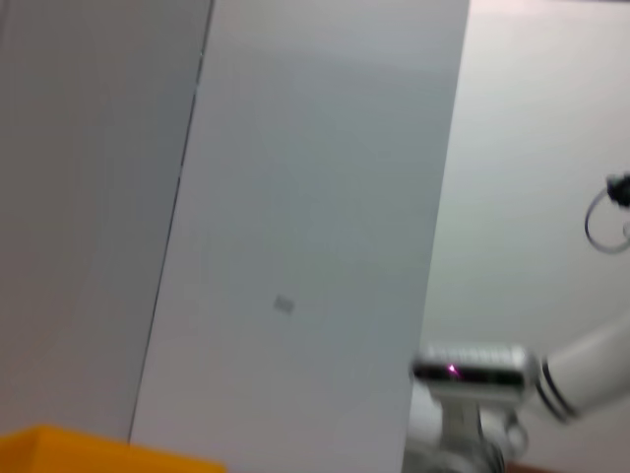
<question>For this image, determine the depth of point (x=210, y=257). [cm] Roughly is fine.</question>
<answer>roughly 90 cm</answer>
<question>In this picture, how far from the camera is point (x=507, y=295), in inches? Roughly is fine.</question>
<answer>roughly 111 in</answer>
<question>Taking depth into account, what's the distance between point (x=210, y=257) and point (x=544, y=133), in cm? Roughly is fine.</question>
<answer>roughly 232 cm</answer>
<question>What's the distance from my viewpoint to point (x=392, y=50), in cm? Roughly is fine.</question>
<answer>roughly 91 cm</answer>
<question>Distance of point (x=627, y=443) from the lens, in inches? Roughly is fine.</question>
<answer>roughly 107 in</answer>
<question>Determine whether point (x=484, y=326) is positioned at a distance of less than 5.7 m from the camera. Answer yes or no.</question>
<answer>yes</answer>
